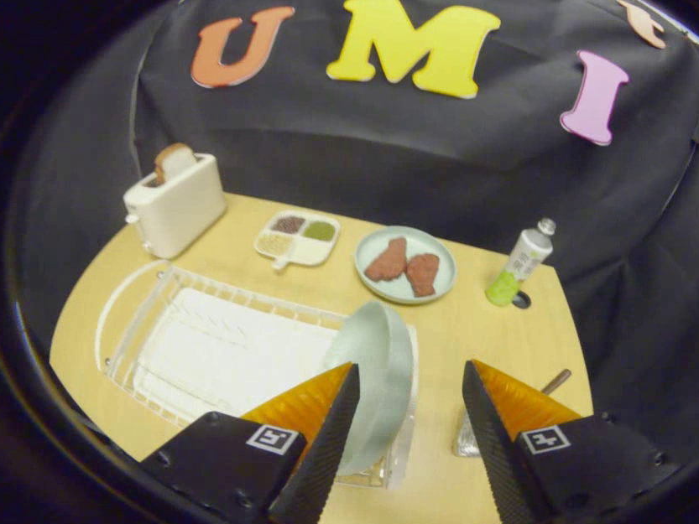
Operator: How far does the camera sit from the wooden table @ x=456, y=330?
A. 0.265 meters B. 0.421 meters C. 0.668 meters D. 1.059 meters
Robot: B
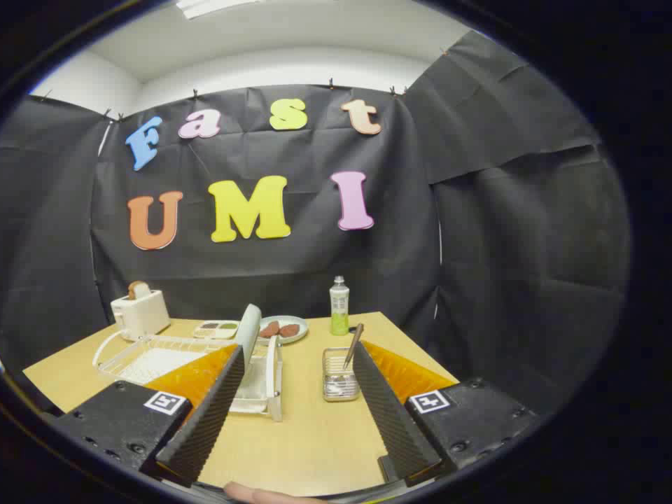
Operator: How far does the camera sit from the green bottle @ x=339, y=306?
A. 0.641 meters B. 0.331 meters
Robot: A
